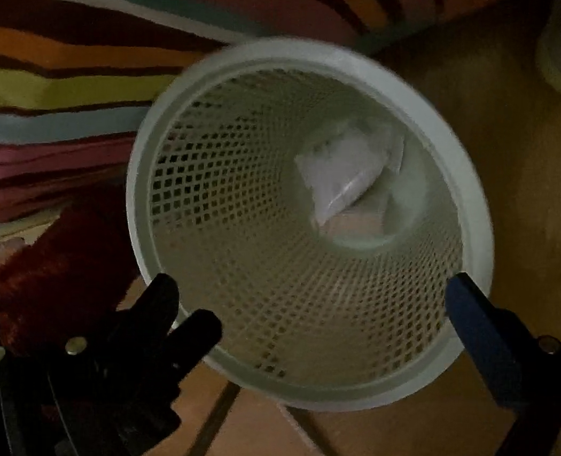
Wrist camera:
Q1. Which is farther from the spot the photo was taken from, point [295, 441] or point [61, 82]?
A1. Point [295, 441].

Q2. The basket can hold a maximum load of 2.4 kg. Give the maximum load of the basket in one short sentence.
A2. The basket's maximum load is 2.4 kg.

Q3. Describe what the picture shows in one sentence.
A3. A dim view from above looks into a pale, round, perforated basket with a crumpled white item and a small pale object at the bottom, beside colourful striped fabric and between dark gripper fingers.

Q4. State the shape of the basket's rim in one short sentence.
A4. The basket's rim is round.

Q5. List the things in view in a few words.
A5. Basket, crumpled white item, small pale object, striped fabric, dark red fuzzy material, floor, gripper fingers

